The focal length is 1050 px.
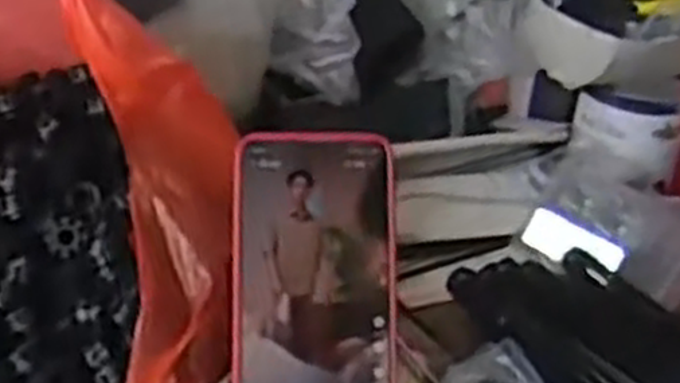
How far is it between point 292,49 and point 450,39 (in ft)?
0.440

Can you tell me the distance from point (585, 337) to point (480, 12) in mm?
327

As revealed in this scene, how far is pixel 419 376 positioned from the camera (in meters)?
0.584

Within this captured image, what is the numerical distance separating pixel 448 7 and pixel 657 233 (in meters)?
0.227

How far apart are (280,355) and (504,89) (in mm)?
467

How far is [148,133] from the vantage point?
0.530 metres

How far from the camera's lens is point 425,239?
785 millimetres

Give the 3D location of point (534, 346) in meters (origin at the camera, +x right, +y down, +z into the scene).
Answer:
(0.112, 0.088, 0.603)

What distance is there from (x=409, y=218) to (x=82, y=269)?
0.337 meters

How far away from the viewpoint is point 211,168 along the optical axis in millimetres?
545

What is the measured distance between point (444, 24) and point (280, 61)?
0.130 metres

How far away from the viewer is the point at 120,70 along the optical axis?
0.507m

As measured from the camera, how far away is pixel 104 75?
50.7 cm

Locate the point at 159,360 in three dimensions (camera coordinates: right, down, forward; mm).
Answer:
(-82, 76, 490)

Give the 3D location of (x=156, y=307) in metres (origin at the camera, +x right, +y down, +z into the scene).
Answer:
(-0.084, 0.053, 0.494)

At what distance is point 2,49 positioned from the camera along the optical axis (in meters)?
0.579

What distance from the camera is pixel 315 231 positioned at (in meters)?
0.509

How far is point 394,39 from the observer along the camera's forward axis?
0.780 m
